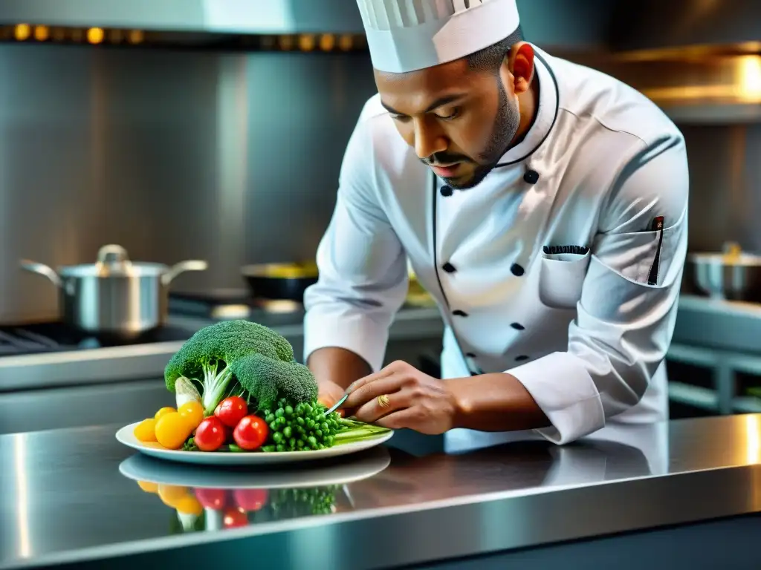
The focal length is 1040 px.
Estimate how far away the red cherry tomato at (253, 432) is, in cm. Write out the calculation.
Edge pixels: (232, 432), (269, 432)
Physical size ≈ 4.7 cm
Apparent size = 269 - 232 = 37 px
Depth = focal length · physical size / apparent size = 1040 · 4.7 / 37 = 132.1 cm
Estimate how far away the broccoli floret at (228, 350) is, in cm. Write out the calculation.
Edge pixels: (164, 375), (290, 343)
Physical size ≈ 18.2 cm
Apparent size = √((290 - 164)² + (375 - 343)²) = 130 px
Depth = focal length · physical size / apparent size = 1040 · 18.2 / 130 = 145.6 cm
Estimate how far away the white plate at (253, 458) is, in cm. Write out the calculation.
Edge pixels: (116, 435), (384, 442)
Physical size ≈ 34.4 cm
Apparent size = √((384 - 116)² + (442 - 435)²) = 268 px
Depth = focal length · physical size / apparent size = 1040 · 34.4 / 268 = 133.5 cm
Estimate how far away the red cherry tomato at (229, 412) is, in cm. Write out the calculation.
Edge pixels: (243, 398), (221, 422)
Physical size ≈ 4.3 cm
Apparent size = √((243 - 221)² + (422 - 398)²) = 33 px
Depth = focal length · physical size / apparent size = 1040 · 4.3 / 33 = 135.5 cm
